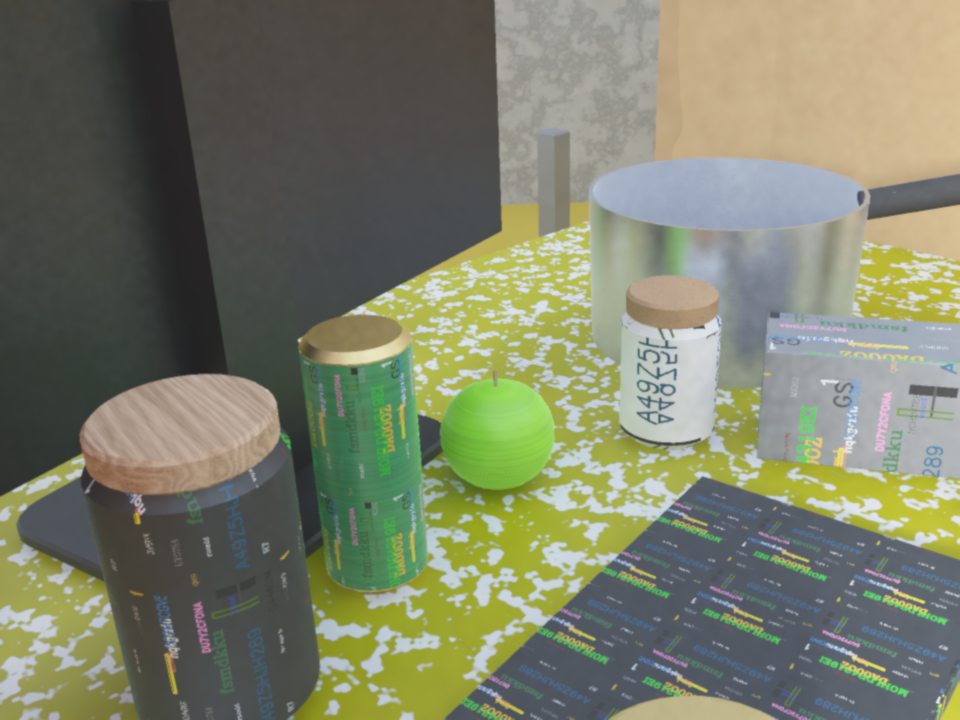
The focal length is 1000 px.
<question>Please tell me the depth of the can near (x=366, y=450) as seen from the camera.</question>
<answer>about 18.3 in</answer>
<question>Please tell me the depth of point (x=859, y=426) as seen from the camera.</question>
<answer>about 22.9 in</answer>
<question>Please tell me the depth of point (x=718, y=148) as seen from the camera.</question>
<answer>about 41.9 in</answer>
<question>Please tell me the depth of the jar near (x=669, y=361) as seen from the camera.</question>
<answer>about 23.3 in</answer>
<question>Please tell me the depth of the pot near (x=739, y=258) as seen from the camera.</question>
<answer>about 25.7 in</answer>
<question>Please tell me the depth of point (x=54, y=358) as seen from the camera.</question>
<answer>about 18.5 in</answer>
